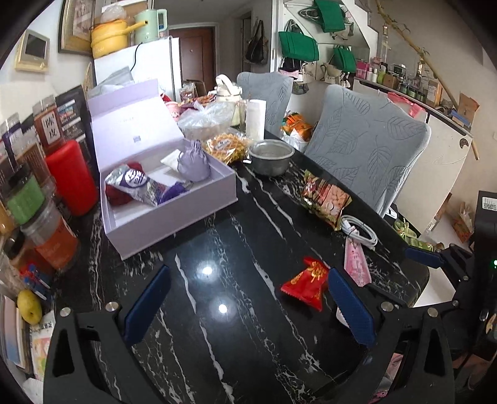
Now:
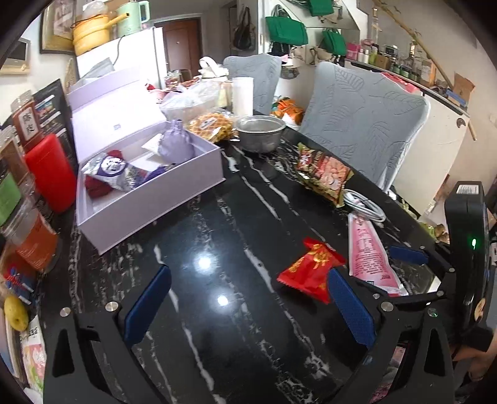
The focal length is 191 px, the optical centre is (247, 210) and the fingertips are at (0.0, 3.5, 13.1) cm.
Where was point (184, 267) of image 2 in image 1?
[201, 275]
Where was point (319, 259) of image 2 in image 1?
[315, 274]
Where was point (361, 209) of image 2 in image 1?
[355, 236]
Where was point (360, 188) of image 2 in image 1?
[357, 214]
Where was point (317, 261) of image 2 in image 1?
[314, 276]
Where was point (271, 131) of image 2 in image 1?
[281, 158]
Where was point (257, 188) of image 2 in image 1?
[266, 209]
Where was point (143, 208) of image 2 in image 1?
[164, 221]
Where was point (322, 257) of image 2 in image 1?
[318, 273]
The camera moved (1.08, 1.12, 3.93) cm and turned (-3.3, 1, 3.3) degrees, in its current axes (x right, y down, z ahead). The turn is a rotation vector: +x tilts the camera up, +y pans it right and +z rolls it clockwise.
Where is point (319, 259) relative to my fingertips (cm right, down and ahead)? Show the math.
Same point in image 1: (315, 274)
Lens distortion: small
Without the rotation = (315, 274) rotated by (3.3, -1, -3.3) degrees = (313, 258)
Parallax in x = 313 − 319 = -6 px, too small to triangulate
Depth ≈ 16.1 cm
Right of the camera ≈ 6.5 cm
Down from the camera ≈ 4.4 cm
From the fingertips = (right, down, depth) − fingertips = (6.5, 4.4, 16.1) − (0.0, 3.5, 13.1) = (6.5, 0.9, 3.0) cm
If I closed now, would that point be between the fingertips? no
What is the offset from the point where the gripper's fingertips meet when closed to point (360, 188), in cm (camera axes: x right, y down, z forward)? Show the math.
Same point in image 1: (357, 214)
Lens distortion: too large to triangulate
Depth ≈ 28.4 cm
Right of the camera ≈ 19.4 cm
Down from the camera ≈ -3.7 cm
From the fingertips = (right, down, depth) − fingertips = (19.4, -3.7, 28.4) − (0.0, 3.5, 13.1) = (19.4, -7.2, 15.3) cm
If I closed now, would that point be between the fingertips? no
